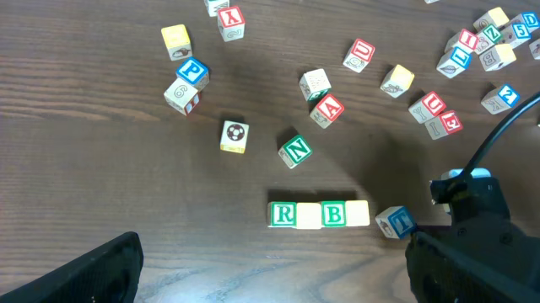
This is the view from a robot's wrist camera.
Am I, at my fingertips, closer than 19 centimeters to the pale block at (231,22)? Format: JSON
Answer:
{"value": false}
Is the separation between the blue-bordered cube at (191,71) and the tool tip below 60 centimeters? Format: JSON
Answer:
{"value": true}
